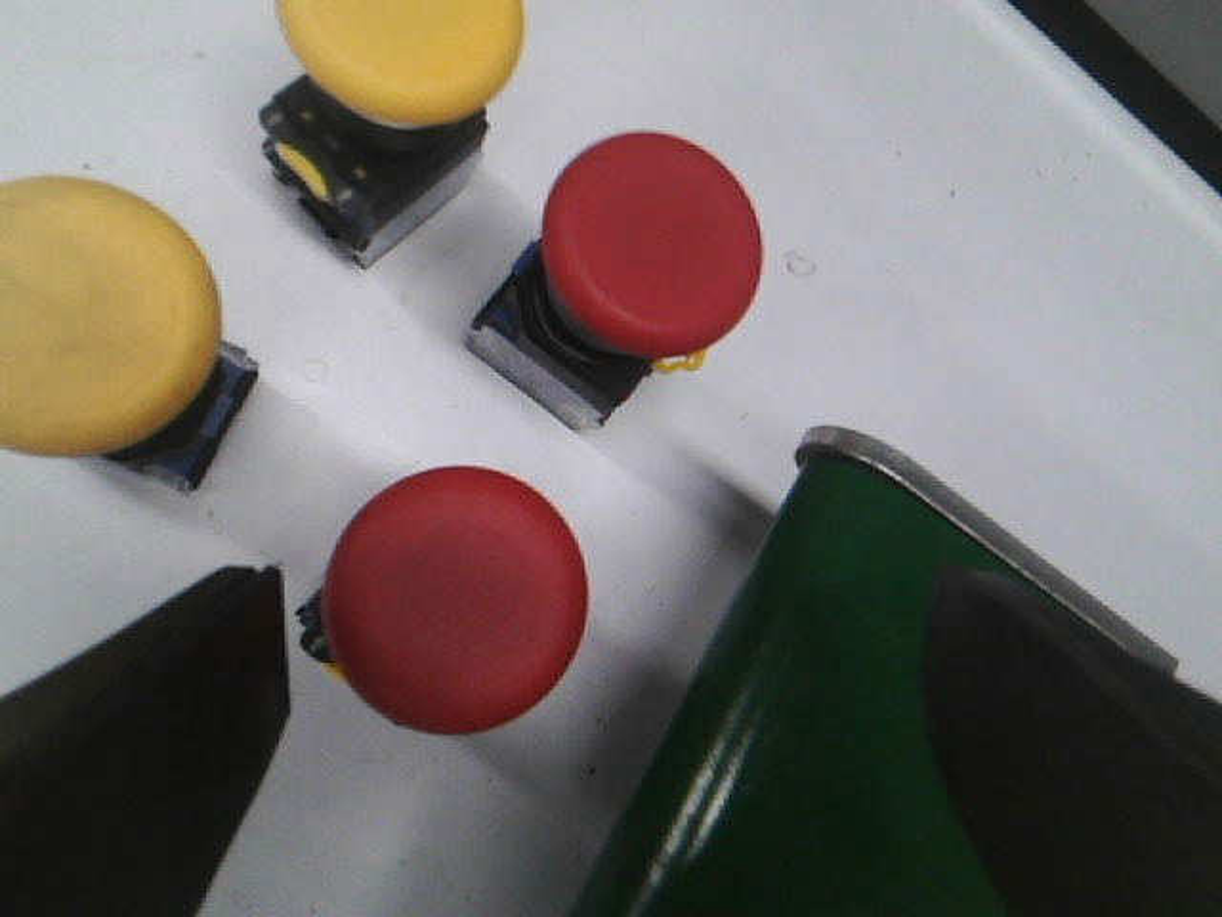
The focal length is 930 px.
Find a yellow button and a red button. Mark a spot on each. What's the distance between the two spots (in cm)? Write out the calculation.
Yellow button: pixel (107, 291), depth: about 12.7 cm
Red button: pixel (455, 597), depth: about 13.6 cm
Gap in the image plane: about 6.2 cm
Depth gap = 13.6 - 12.7 = 0.9 cm
Total distance = sqrt(gap in the image plane^2 + depth gap^2) = sqrt(6.2^2 + 0.9^2) = 6.3 cm
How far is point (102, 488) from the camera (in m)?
0.191
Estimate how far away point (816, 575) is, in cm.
16.3
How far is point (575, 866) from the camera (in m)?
0.208
